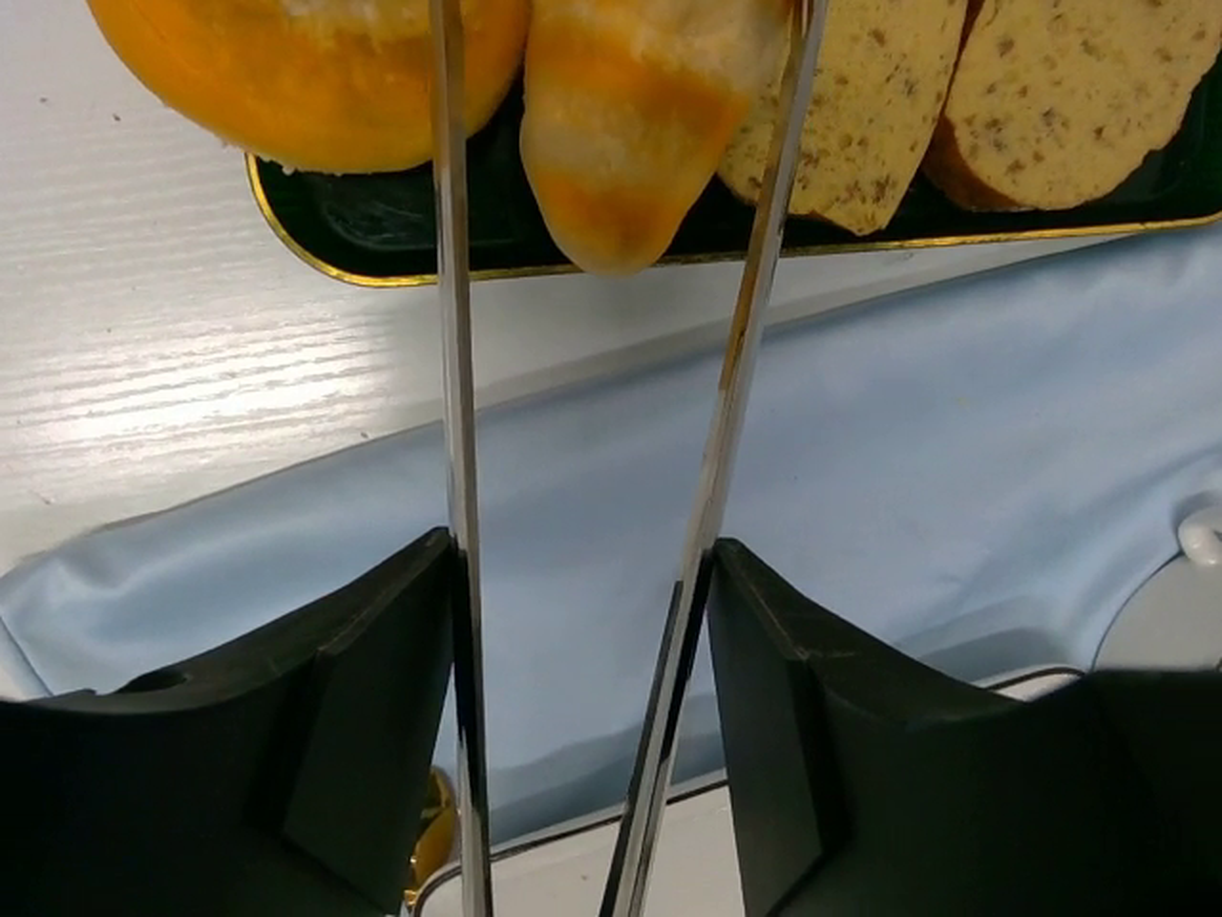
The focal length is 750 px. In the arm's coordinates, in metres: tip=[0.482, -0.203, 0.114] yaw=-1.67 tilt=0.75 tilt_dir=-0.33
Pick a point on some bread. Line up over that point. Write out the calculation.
Bread: pixel (629, 115)
Spot straight below the gripper: (536, 478)
Offset right in the image ≈ 0.016 m
Offset up in the image ≈ 0.091 m
Image right, in the arm's axes = (cos(yaw), sin(yaw)) = (cos(-1.67), sin(-1.67)) = (-0.099, -0.995)
Image up, in the arm's axes = (-sin(yaw), cos(yaw)) = (0.995, -0.099)
Move = offset right * image right + offset up * image up = 0.016 * (-0.099, -0.995) + 0.091 * (0.995, -0.099) = (0.089, -0.025) m
New position = tip + move = (0.482, -0.203) + (0.089, -0.025) = (0.571, -0.228) m
Distance to move = sqrt(0.089^2 + (-0.025)^2) = 0.092 m
Already lined up (within 0.02 m)? 0.092 >= 0.02, so no
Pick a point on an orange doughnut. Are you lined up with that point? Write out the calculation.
Orange doughnut: pixel (306, 65)
Spot straight below the gripper: (536, 478)
Offset right in the image ≈ -0.053 m
Offset up in the image ≈ 0.098 m
Image right, in the arm's axes = (cos(yaw), sin(yaw)) = (cos(-1.67), sin(-1.67)) = (-0.099, -0.995)
Image up, in the arm's axes = (-sin(yaw), cos(yaw)) = (0.995, -0.099)
Move = offset right * image right + offset up * image up = -0.053 * (-0.099, -0.995) + 0.098 * (0.995, -0.099) = (0.103, 0.043) m
New position = tip + move = (0.482, -0.203) + (0.103, 0.043) = (0.585, -0.160) m
Distance to move = sqrt(0.103^2 + 0.043^2) = 0.112 m
Lined up (within 0.02 m)? 0.112 >= 0.02, so no
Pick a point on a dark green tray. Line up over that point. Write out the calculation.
Dark green tray: pixel (382, 260)
Spot straight below the gripper: (536, 478)
Offset right in the image ≈ -0.042 m
Offset up in the image ≈ 0.063 m
Image right, in the arm's axes = (cos(yaw), sin(yaw)) = (cos(-1.67), sin(-1.67)) = (-0.099, -0.995)
Image up, in the arm's axes = (-sin(yaw), cos(yaw)) = (0.995, -0.099)
Move = offset right * image right + offset up * image up = -0.042 * (-0.099, -0.995) + 0.063 * (0.995, -0.099) = (0.067, 0.036) m
New position = tip + move = (0.482, -0.203) + (0.067, 0.036) = (0.549, -0.167) m
Distance to move = sqrt(0.067^2 + 0.036^2) = 0.076 m
Already lined up (within 0.02 m)? 0.076 >= 0.02, so no
